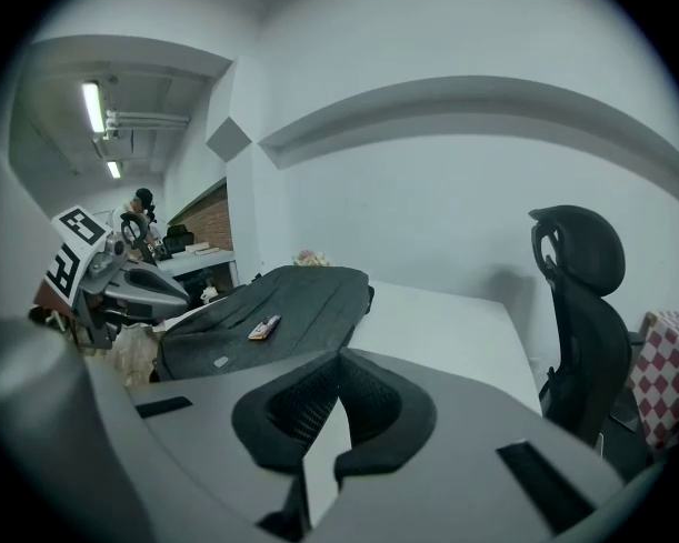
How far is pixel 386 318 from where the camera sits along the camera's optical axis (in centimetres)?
39.3

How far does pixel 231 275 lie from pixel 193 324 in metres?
1.38

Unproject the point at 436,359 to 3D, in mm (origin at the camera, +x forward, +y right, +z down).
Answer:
(254, 169, 156)

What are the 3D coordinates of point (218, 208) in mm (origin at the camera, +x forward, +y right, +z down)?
(1540, -1324, -681)

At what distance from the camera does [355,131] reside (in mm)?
636

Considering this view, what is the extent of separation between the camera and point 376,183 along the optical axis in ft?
2.19

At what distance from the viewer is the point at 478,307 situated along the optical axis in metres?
0.39

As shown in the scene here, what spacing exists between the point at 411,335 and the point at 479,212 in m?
0.53

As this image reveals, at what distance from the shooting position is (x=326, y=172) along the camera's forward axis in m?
0.78

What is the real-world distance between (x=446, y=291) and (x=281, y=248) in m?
0.95

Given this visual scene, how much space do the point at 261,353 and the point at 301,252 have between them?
45.8 centimetres

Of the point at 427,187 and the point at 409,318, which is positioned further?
the point at 427,187

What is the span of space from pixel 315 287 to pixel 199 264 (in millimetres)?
1362

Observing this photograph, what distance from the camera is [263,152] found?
0.83m

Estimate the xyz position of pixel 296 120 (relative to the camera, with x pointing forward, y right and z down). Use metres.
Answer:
(0.608, -0.205, -0.703)

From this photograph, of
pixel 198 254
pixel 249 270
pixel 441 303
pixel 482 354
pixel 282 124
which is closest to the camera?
pixel 482 354

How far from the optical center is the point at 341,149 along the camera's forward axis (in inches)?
27.44

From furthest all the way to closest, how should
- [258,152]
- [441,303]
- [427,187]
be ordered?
[258,152] > [427,187] > [441,303]

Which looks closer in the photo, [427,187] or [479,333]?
[479,333]

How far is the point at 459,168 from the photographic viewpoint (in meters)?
0.48

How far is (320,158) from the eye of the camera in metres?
0.77

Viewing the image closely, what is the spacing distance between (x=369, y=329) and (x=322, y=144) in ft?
2.89

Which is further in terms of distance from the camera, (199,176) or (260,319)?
(199,176)
